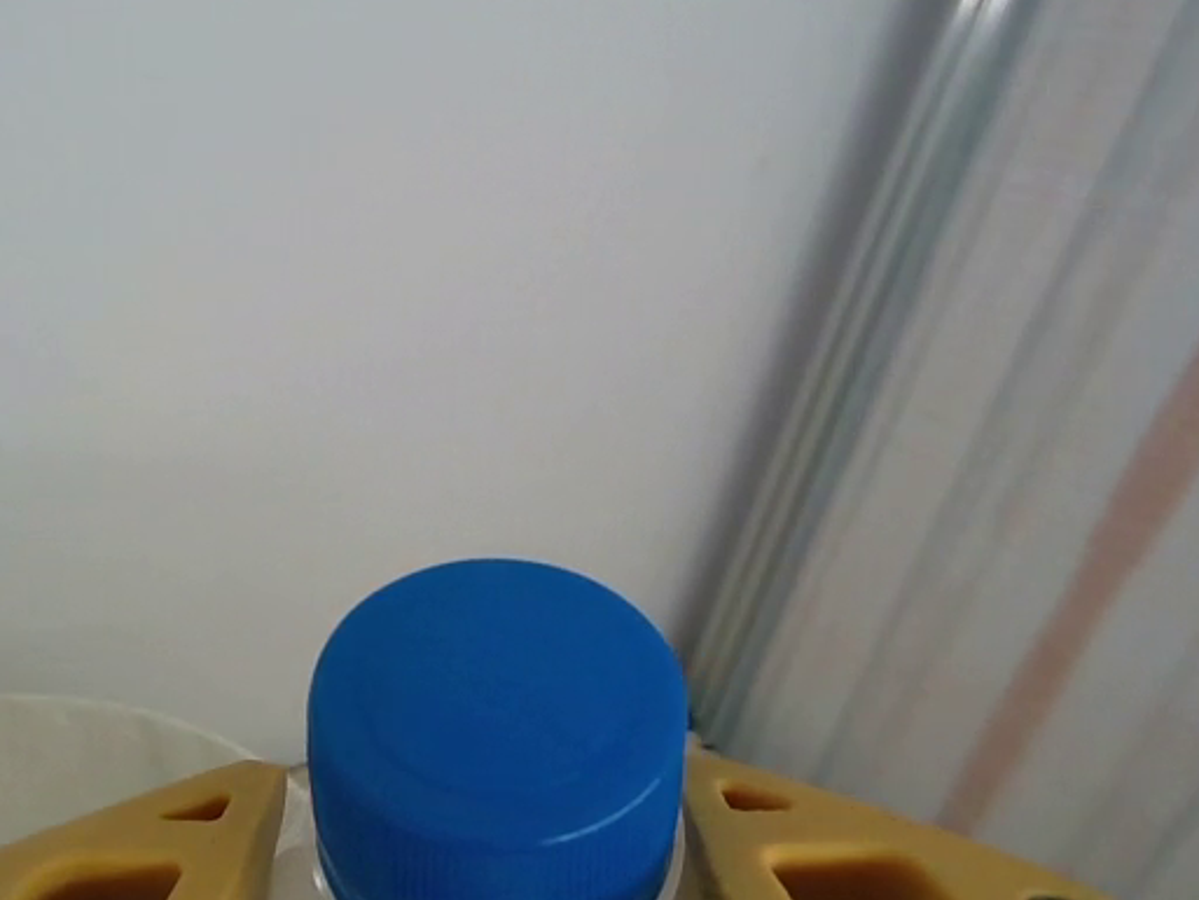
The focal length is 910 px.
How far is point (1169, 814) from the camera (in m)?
0.643
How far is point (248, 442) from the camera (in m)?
0.592
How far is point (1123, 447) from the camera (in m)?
0.653
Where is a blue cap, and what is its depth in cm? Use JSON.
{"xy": [501, 702], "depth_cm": 7.4}
